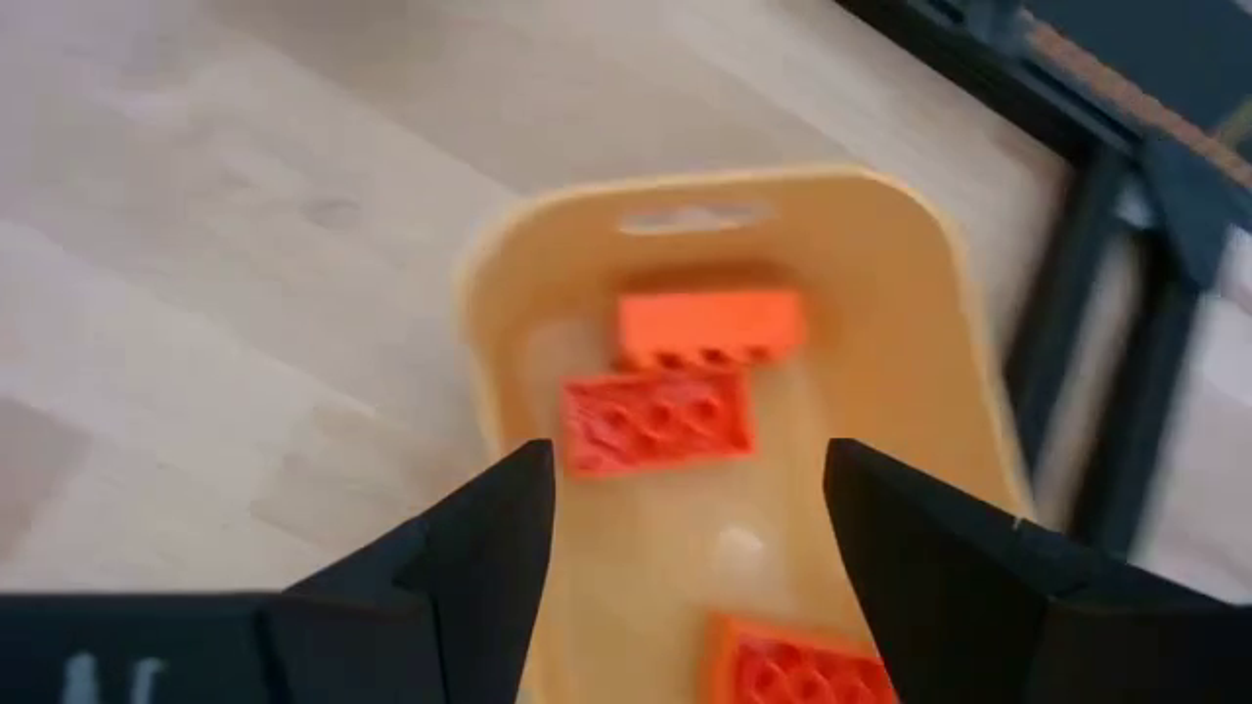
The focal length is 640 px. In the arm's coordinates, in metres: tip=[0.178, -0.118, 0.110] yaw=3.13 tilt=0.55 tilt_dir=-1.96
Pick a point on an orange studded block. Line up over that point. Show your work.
Orange studded block: pixel (650, 421)
Where the gripper would land: (599, 456)
Gap right in the image ≈ 0.017 m
Gap up in the image ≈ 0.011 m
Image right, in the arm's axes = (cos(yaw), sin(yaw)) = (cos(3.13), sin(3.13)) = (-1.000, 0.012)
Image up, in the arm's axes = (-sin(yaw), cos(yaw)) = (-0.012, -1.000)
Move = gap right × image right + gap up × image up = 0.017 × (-1.000, 0.012) + 0.011 × (-0.012, -1.000) = (-0.017, -0.011) m
Target = tip + move = (0.178, -0.118) + (-0.017, -0.011) = (0.161, -0.129) m
Length of the move = √((-0.017)² + (-0.011)²) = 0.02025 m
Lined up before moving (within 0.02 m)? 0.02025 ≥ 0.02, so no
